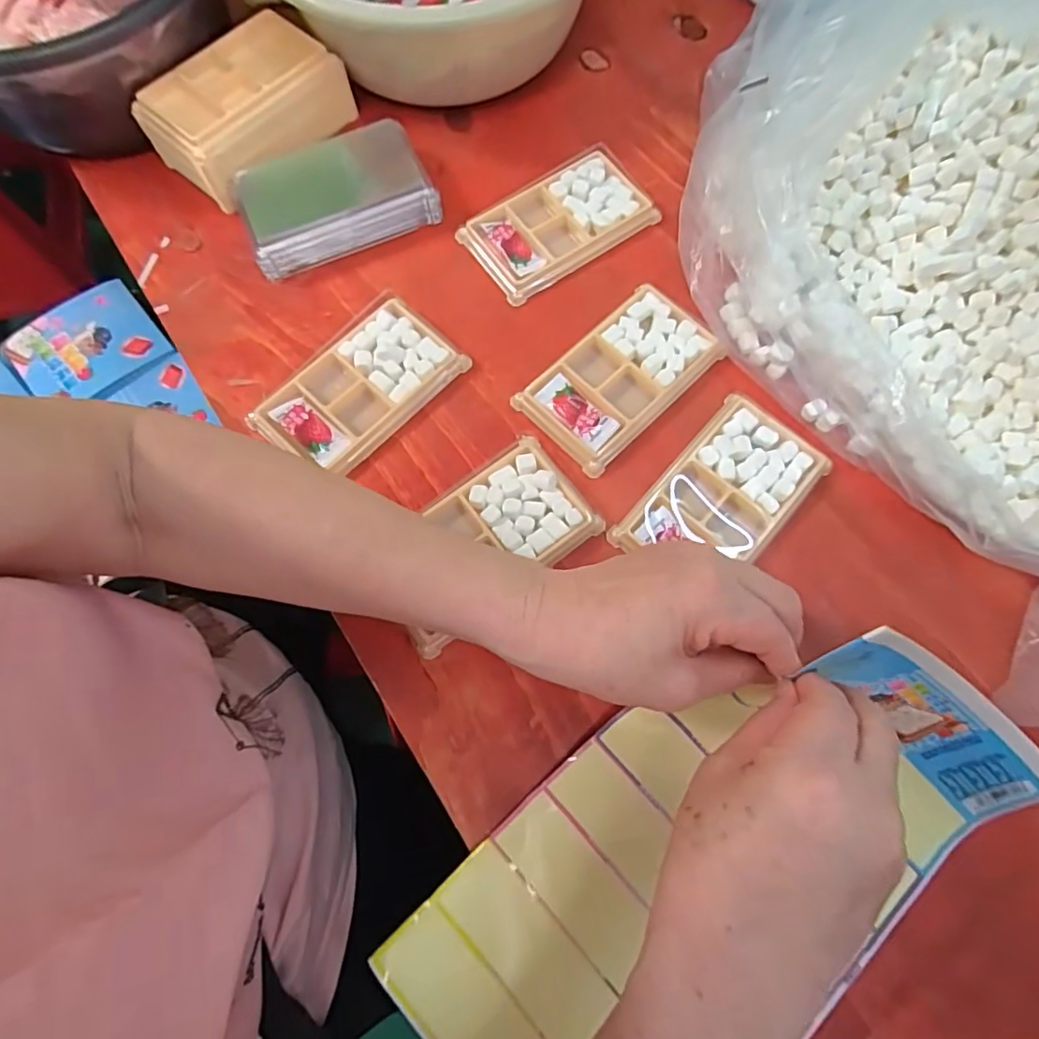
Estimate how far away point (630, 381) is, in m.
0.39
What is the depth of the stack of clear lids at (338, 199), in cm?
43.7
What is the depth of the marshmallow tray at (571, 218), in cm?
43.7
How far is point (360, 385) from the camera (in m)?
0.39
